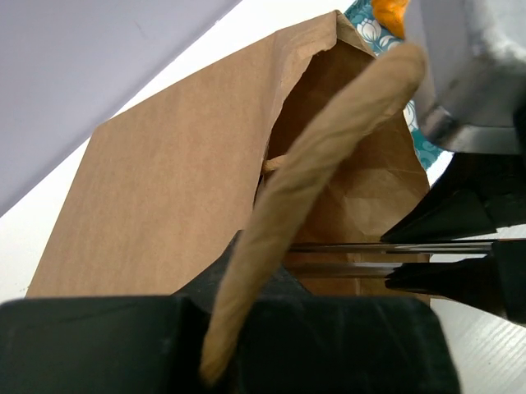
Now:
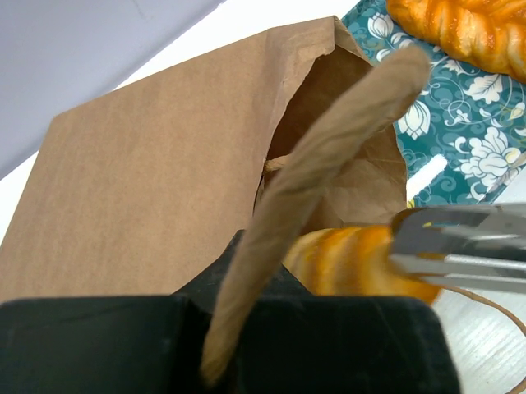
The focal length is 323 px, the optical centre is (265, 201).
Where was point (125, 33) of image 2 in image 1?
[130, 54]
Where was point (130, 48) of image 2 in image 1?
[135, 67]
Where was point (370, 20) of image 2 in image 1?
[359, 25]
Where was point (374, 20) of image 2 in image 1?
[362, 25]
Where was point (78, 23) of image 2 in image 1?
[87, 49]
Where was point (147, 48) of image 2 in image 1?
[151, 67]
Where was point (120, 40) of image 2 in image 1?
[126, 61]
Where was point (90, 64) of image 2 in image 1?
[100, 85]
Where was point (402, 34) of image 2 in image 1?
[390, 37]
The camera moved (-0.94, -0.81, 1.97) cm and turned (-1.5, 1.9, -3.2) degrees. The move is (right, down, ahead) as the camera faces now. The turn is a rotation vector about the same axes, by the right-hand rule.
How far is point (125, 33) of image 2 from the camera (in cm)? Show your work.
In image 1: (130, 54)
Lens distortion: small
Corrected for the turn = (130, 54) rotated by (1.5, -1.9, 3.2) degrees = (124, 34)
Parallax in x = 124 - 125 = -1 px, too small to triangulate
Depth by eye ≈ 42.6 cm
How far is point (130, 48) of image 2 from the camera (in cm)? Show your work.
In image 1: (135, 67)
Lens distortion: small
Corrected for the turn = (135, 67) rotated by (1.5, -1.9, 3.2) degrees = (129, 47)
Parallax in x = 129 - 130 = -1 px, too small to triangulate
Depth by eye ≈ 44.4 cm
